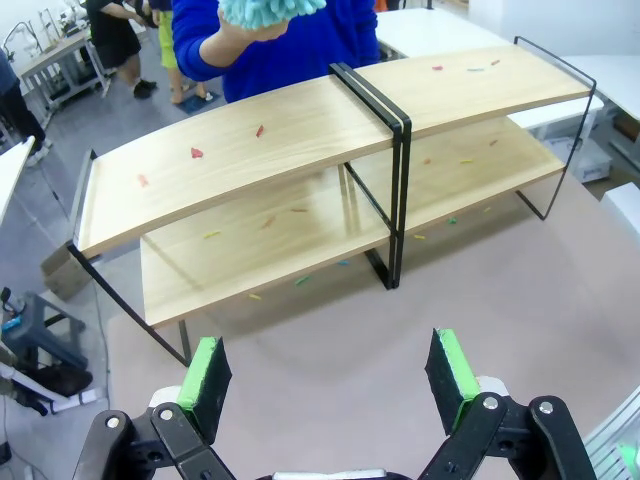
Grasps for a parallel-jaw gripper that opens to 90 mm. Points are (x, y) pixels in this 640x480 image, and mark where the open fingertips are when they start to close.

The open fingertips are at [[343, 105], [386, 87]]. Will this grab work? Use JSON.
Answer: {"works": true}

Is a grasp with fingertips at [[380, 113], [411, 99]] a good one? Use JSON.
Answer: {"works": false, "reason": "finger_hits_object"}

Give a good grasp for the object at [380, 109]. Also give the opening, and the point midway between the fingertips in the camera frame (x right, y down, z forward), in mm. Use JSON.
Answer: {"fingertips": [[350, 105], [391, 96]], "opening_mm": 59, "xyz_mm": [66, -191, 451]}

